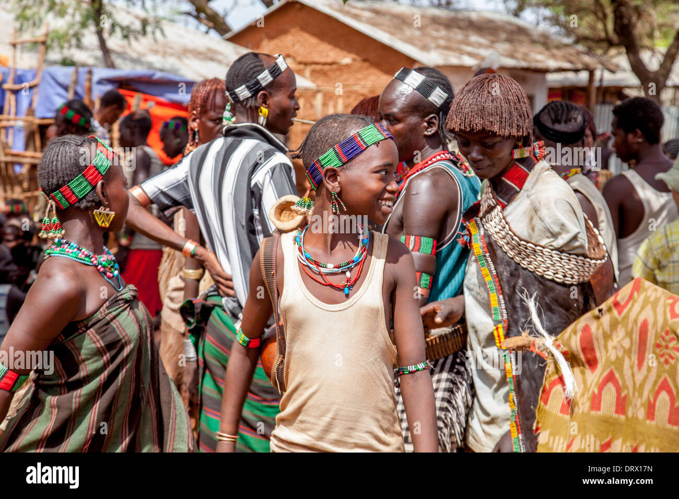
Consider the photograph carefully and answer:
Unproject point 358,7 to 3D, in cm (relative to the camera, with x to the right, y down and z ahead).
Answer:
(41, -541, 1493)

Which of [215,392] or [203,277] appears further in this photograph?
[203,277]

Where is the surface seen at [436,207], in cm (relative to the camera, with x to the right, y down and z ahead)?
(45, -20, 312)

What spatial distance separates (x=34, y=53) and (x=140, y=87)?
2.52 meters

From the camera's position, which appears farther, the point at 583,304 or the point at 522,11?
the point at 522,11

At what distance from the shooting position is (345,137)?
232 centimetres

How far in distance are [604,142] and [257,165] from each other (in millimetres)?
8735

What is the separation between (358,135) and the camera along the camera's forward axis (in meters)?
2.29

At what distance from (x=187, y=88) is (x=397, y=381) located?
8.32m

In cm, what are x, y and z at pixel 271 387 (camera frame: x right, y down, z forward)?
(-33, 68, 331)

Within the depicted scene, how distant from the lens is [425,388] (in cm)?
231

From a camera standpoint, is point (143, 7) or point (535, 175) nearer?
point (535, 175)

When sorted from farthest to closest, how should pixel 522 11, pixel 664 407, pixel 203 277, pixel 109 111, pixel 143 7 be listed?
pixel 522 11 > pixel 143 7 > pixel 109 111 > pixel 203 277 > pixel 664 407

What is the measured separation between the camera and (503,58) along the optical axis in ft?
45.9

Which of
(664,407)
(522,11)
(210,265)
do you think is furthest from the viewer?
(522,11)

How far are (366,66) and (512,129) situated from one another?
1034cm

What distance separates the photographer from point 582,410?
255cm

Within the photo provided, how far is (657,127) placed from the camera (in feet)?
17.3

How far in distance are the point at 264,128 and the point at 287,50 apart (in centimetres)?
1075

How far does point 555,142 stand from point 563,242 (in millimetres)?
1906

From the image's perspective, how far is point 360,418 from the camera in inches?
89.4

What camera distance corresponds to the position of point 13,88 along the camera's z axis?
992 cm

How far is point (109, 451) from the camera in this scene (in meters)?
2.63
